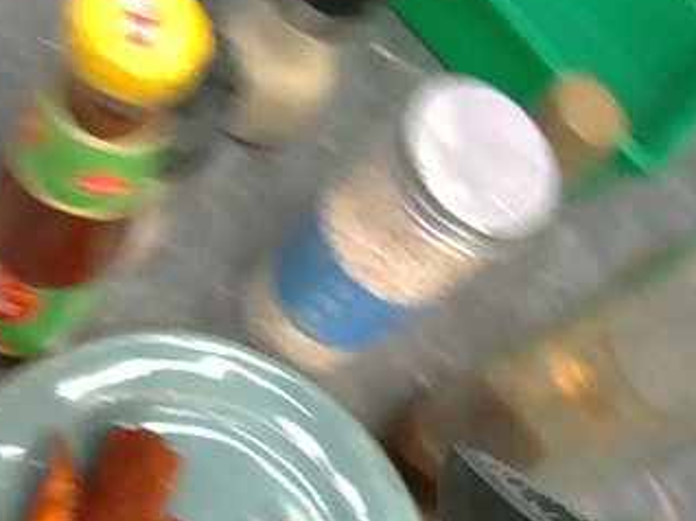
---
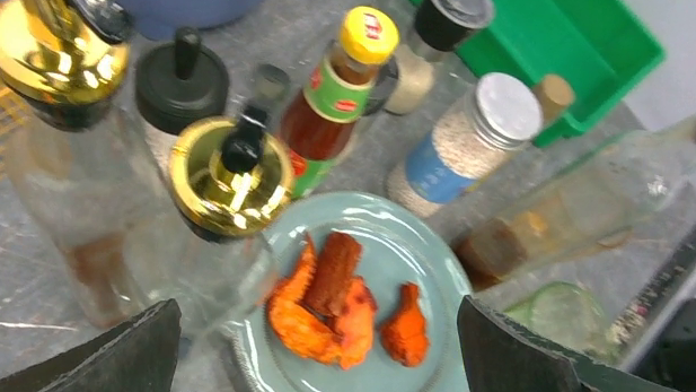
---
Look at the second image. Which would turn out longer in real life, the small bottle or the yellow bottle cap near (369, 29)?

the small bottle

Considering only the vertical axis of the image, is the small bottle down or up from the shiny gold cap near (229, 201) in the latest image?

up

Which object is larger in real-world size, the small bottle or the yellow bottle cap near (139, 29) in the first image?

the small bottle

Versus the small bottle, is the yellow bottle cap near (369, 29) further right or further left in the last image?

left

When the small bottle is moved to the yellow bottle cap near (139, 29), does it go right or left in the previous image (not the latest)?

left

